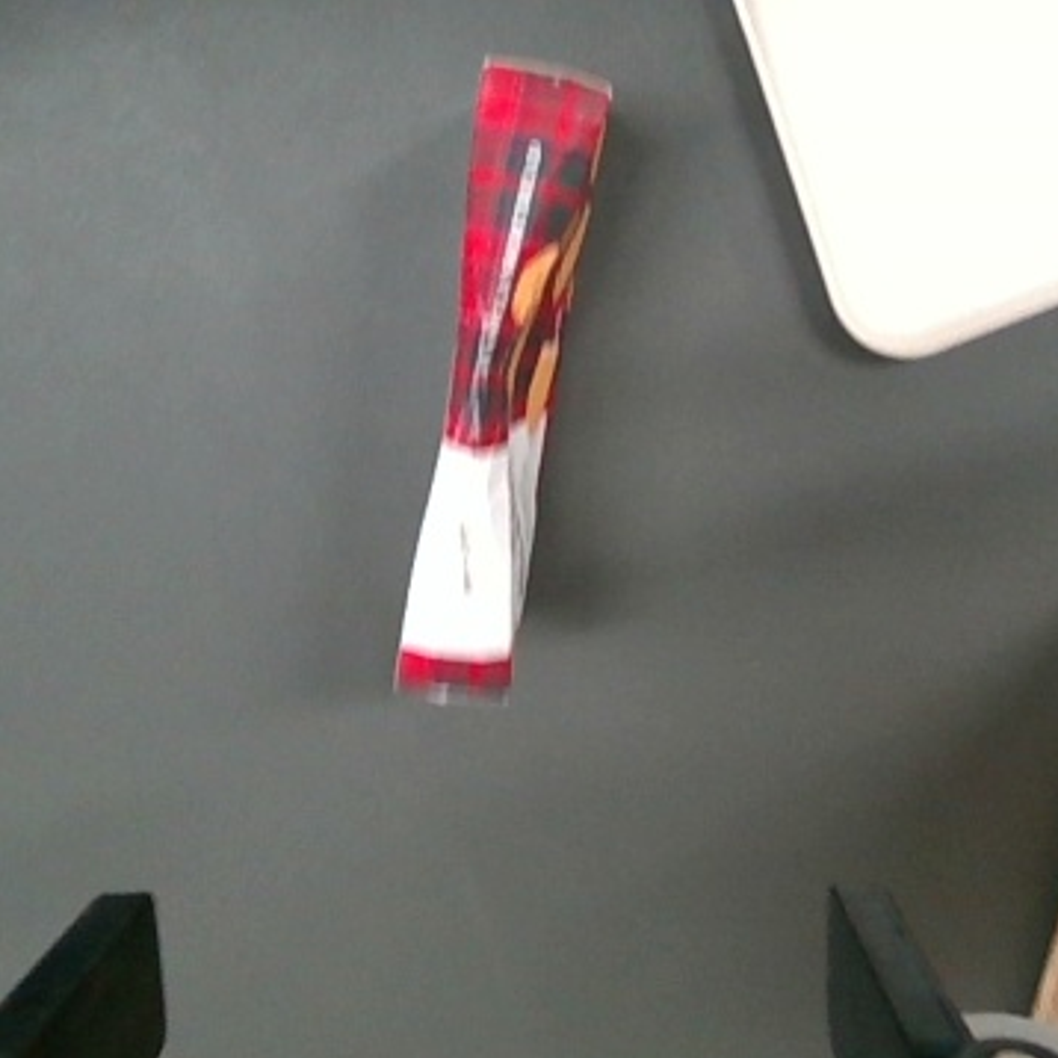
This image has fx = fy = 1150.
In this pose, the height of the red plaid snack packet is 112 millimeters.
